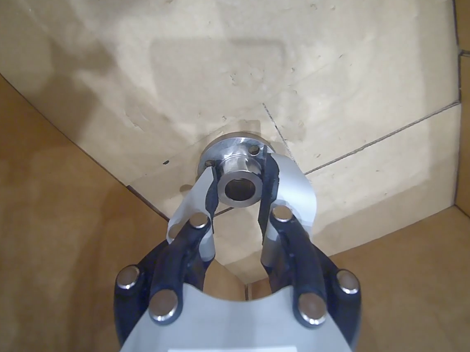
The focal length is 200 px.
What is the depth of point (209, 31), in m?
0.090
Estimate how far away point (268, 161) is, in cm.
12.1
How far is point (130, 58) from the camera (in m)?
0.094
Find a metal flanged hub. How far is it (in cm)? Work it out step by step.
Location: (237, 155)
Edge pixels: (223, 202), (243, 132)
Span in pixels = sqrt((243 - 223)^2 + (202 - 132)^2) = 73 px
Physical span: about 4.6 cm
Distance = focal length * physical span / span in pixels = 200 * 4.6 / 73 = 12.6 cm
